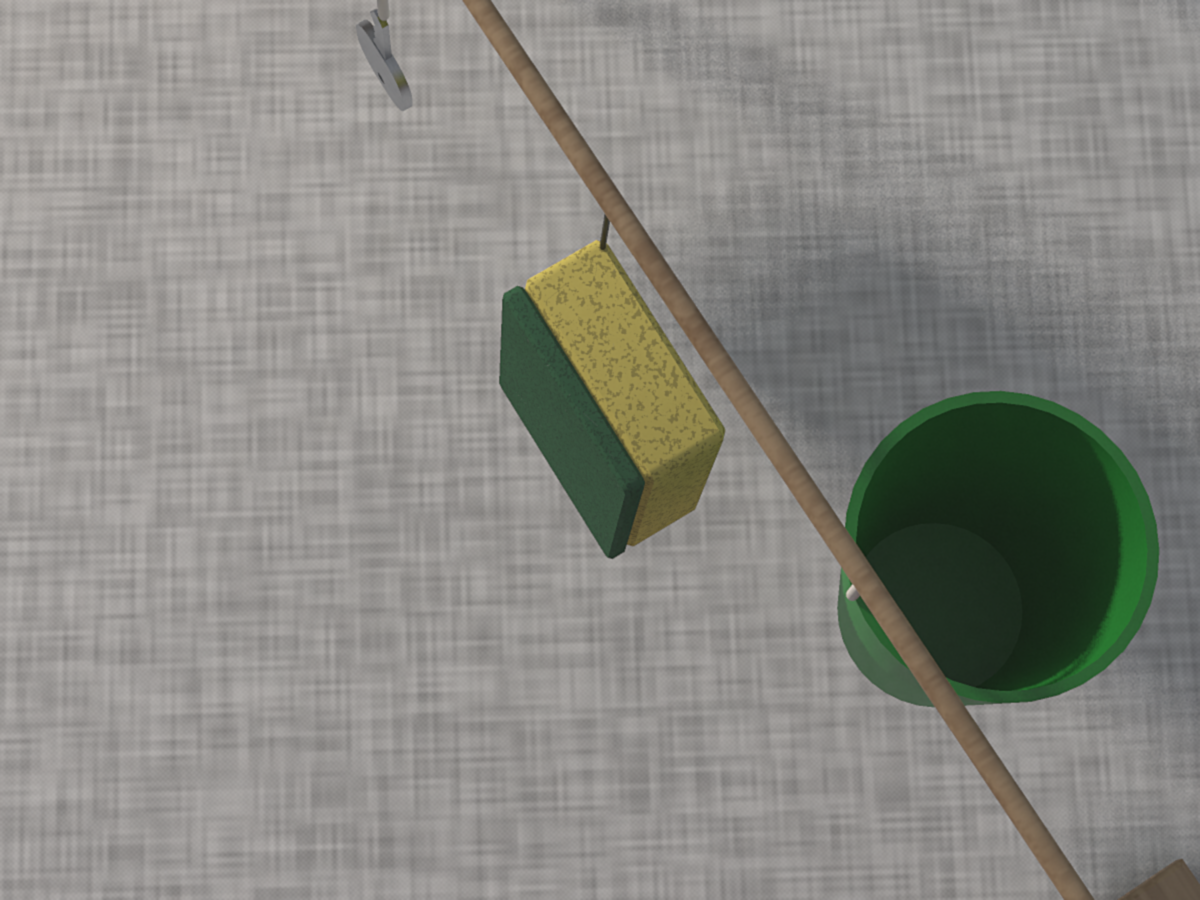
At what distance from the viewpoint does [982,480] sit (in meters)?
0.724

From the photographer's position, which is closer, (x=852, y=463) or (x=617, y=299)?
(x=617, y=299)

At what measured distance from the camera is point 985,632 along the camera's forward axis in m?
0.755

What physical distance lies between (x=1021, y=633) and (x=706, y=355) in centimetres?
15.9

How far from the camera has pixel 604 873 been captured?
2.758 ft

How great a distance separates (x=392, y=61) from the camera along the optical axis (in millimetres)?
812

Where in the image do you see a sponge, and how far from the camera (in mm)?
(606, 398), 686 mm

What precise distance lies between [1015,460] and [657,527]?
11.0 centimetres

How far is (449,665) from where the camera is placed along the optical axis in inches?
33.56

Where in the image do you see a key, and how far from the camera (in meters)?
(384, 59), 0.812 meters

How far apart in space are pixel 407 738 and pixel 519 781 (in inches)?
1.47

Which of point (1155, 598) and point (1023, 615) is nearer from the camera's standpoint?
point (1023, 615)

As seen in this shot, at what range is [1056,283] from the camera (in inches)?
34.99

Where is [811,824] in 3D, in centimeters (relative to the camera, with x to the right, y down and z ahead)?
(6.6, 11.7, 84.7)

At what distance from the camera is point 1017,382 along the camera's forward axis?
0.881 meters

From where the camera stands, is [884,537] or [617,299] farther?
[884,537]

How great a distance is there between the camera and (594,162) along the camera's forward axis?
65.5cm

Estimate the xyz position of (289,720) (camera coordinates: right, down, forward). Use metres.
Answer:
(-0.097, 0.084, 0.847)

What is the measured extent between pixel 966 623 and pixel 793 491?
0.133 metres
